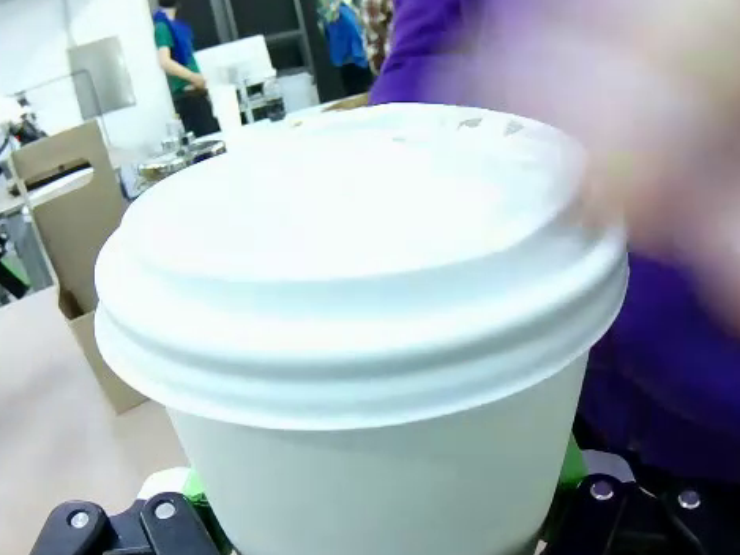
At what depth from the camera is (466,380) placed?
63 millimetres

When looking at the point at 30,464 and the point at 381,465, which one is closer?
the point at 381,465

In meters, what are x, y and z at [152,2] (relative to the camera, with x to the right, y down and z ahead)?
(-2.344, -2.974, 5.434)

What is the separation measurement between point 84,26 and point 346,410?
6.467 m

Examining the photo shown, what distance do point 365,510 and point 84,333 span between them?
0.391 m

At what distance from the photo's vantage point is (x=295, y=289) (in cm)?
6.2

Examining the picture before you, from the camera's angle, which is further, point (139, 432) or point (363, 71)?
point (363, 71)

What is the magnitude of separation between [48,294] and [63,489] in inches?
19.15

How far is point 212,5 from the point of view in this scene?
5.622m

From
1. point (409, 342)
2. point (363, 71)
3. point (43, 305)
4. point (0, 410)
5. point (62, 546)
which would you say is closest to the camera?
point (409, 342)

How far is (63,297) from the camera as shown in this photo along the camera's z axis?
17.66 inches

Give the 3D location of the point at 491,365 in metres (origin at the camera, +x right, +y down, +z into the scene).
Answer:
(0.014, 0.010, 0.064)

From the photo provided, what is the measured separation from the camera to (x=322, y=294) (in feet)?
0.204

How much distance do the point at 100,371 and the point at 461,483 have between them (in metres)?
0.412

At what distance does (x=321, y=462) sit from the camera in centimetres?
7.1

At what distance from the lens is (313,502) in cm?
7.5

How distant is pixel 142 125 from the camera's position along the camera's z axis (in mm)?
5712

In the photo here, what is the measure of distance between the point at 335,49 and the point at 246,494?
15.189 feet

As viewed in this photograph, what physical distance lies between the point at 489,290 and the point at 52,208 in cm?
45.9

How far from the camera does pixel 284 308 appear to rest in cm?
6.3

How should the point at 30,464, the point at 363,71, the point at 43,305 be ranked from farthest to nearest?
the point at 363,71
the point at 43,305
the point at 30,464

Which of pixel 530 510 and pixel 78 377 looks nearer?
pixel 530 510

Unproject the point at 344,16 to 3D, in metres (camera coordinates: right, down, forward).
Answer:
(-0.184, -1.987, 4.085)
